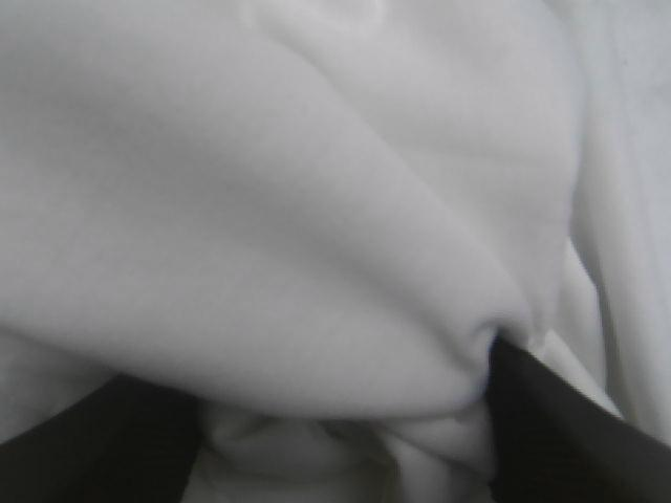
Prompt: How far laterally do the gripper fingers have to travel to be aligned with the fabric located at (285, 210)? Roughly is fine.
Response: Left: 9 mm.

Prompt: How much up-down offset separates the fabric located at (285, 210) from the TCP's approach line in the tool frame?
[A] up: 48 mm
[B] down: 48 mm
Response: A

